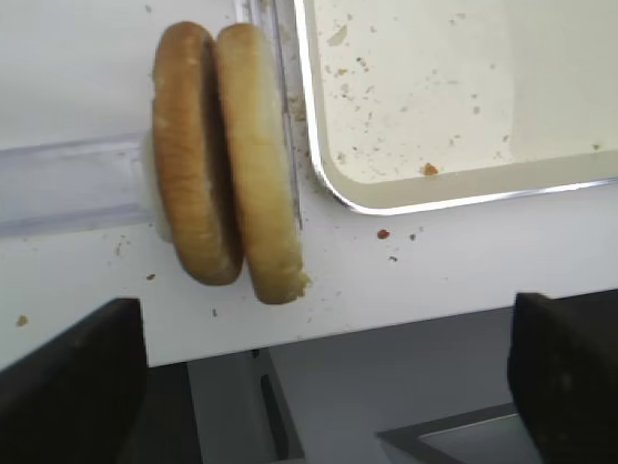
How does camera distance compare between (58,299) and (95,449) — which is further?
(58,299)

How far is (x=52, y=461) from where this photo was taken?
8.3cm

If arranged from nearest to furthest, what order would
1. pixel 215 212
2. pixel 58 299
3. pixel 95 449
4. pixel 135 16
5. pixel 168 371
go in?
pixel 95 449, pixel 215 212, pixel 135 16, pixel 58 299, pixel 168 371

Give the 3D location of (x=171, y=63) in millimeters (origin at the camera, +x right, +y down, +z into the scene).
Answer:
(-38, -46, 149)

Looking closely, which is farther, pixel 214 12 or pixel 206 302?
pixel 206 302

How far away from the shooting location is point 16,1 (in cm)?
21.2

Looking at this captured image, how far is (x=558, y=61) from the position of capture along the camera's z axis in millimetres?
245

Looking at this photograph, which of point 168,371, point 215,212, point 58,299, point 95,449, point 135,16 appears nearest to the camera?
point 95,449

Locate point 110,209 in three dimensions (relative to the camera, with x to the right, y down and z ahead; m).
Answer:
(-0.084, -0.010, 0.234)

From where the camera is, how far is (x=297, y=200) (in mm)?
243

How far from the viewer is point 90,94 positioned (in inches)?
8.78

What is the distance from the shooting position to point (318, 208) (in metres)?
0.25

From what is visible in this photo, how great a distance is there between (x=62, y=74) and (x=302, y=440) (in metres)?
0.37

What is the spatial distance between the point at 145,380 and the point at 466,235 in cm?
18.0

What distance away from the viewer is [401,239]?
0.838ft

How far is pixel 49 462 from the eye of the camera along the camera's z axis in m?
0.08

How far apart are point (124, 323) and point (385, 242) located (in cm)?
16.4

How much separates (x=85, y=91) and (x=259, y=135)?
115 mm

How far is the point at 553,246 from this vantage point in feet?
0.88

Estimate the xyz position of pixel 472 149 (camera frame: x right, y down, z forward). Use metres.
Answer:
(0.075, -0.038, 0.248)

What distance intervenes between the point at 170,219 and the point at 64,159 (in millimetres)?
101

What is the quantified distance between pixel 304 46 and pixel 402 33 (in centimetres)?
4.7

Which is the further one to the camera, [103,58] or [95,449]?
[103,58]
